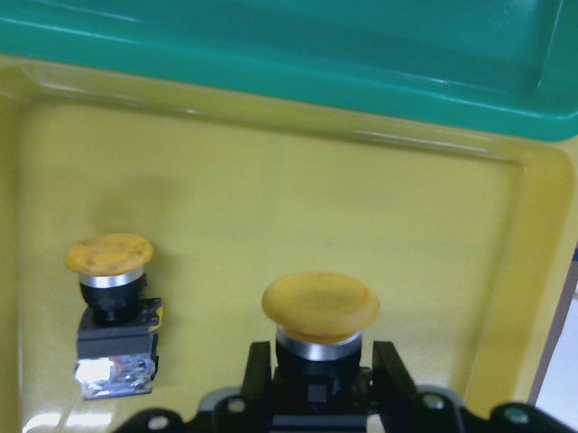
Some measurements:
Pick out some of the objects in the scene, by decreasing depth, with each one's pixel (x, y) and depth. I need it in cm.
- yellow tray: [465, 240]; 26.4 cm
- green tray: [497, 66]; 23.8 cm

